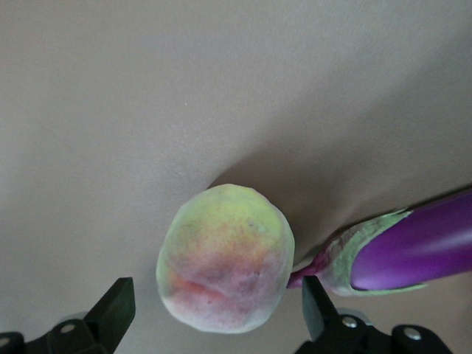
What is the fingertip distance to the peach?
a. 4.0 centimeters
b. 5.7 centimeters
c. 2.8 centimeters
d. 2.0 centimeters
a
